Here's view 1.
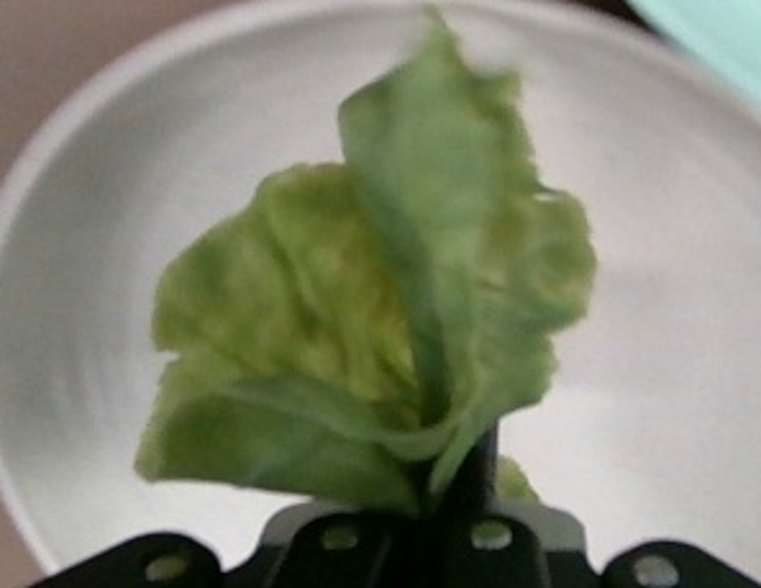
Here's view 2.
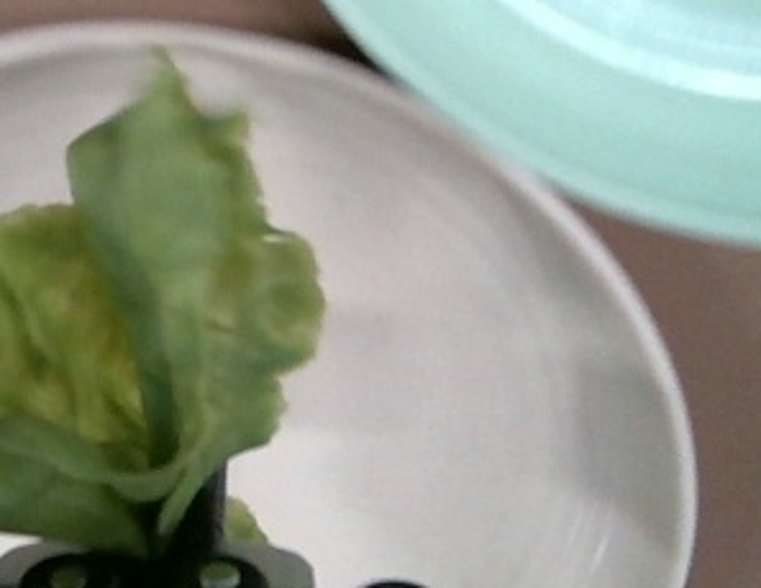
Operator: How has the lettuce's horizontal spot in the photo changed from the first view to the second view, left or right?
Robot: left
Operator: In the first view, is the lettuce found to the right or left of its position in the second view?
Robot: right
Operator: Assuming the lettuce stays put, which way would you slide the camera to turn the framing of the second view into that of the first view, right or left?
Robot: left
